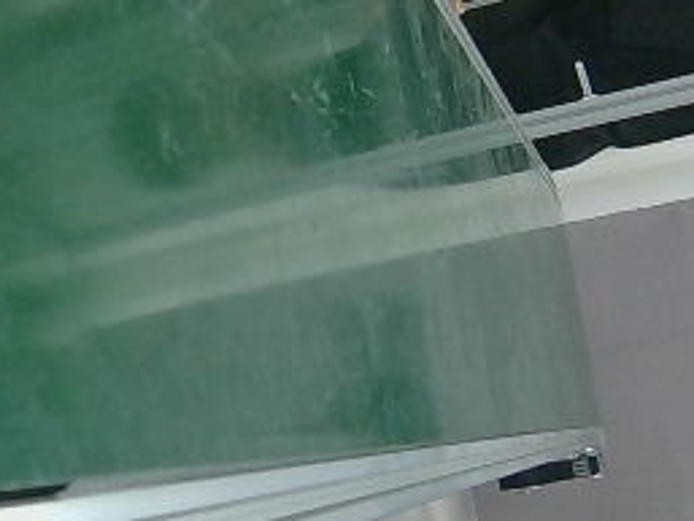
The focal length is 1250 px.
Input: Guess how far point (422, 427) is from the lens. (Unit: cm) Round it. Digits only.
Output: 46
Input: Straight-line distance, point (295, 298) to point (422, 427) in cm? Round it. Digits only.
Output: 15
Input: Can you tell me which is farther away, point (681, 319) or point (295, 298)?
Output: point (681, 319)
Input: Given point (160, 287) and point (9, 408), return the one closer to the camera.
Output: point (9, 408)
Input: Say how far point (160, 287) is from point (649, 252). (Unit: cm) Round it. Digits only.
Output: 148
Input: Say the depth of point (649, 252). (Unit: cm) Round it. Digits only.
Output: 165
